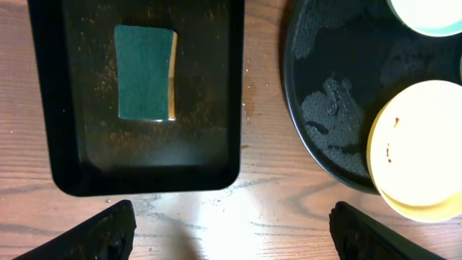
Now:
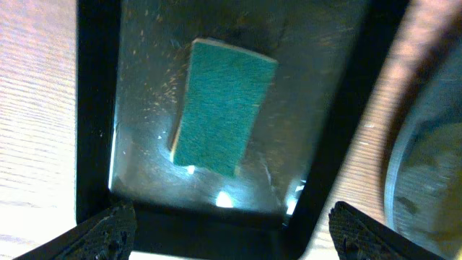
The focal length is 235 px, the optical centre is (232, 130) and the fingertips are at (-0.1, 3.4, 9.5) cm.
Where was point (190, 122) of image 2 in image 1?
[125, 83]
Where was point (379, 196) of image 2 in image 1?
[292, 125]
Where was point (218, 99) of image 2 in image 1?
[141, 64]
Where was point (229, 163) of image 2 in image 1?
[162, 108]
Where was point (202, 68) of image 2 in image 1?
[124, 43]
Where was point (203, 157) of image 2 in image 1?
[142, 110]
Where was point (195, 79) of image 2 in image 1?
[121, 52]
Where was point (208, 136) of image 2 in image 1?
[142, 93]
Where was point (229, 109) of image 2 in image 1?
[150, 69]
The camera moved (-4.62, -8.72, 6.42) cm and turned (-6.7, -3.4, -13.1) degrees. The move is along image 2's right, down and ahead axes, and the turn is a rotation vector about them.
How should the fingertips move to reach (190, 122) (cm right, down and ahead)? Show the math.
Match in image 1: (125, 83)
Lens distortion: small
With the camera's turn undone = (125, 83) rotated by (6.7, 3.4, 13.1) degrees = (154, 33)
Parallax in y = 33 - 122 = -89 px
Pixels from centre = 33 - 130 = -97 px
Depth = (focal length * move down - pixels from centre * move ahead) / parallax = (235 * (-8.72) - (-97) * 6.42) / (-89) = (-2049.2 - (-622.74)) / (-89) = -1426.46 / (-89) = 16.0 cm
Right of the camera = (x - centre x) * depth / focal length = (190 - 232) * 16.0 / 235 = -2.9 cm
Down from the camera = (y - centre y) * depth / focal length = (122 - 130) * 16.0 / 235 = -0.5 cm
From the fingertips = (right, down, depth) - fingertips = (-2.9, -0.5, 16.0) - (-0.1, 3.4, 9.5) = (-2.8, -3.9, 6.5) cm
Would closing now pinch that exact spot? no
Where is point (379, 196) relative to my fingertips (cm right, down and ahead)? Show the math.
Match in image 1: (292, 125)
Lens distortion: small
With the camera's turn undone = (292, 125) rotated by (6.7, 3.4, 13.1) degrees = (310, 113)
Parallax in y = 113 - 196 = -83 px
Pixels from centre = 113 - 130 = -17 px
Depth = (focal length * move down - pixels from centre * move ahead) / parallax = (235 * (-8.72) - (-17) * 6.42) / (-83) = (-2049.2 - (-109.14)) / (-83) = -1940.06 / (-83) = 23.4 cm
Right of the camera = (x - centre x) * depth / focal length = (379 - 232) * 23.4 / 235 = 14.6 cm
Down from the camera = (y - centre y) * depth / focal length = (196 - 130) * 23.4 / 235 = 6.6 cm
From the fingertips = (right, down, depth) - fingertips = (14.6, 6.6, 23.4) - (-0.1, 3.4, 9.5) = (14.7, 3.2, 13.9) cm
Would closing now pinch that exact spot? no
